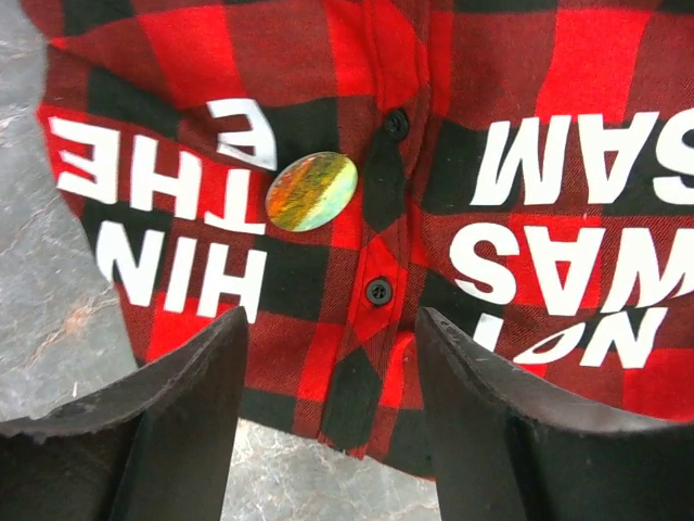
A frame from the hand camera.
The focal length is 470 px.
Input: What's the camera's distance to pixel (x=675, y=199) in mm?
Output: 187 millimeters.
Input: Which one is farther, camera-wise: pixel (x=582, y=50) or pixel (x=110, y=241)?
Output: Pixel (x=110, y=241).
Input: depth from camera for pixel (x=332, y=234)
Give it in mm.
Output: 227 millimeters.
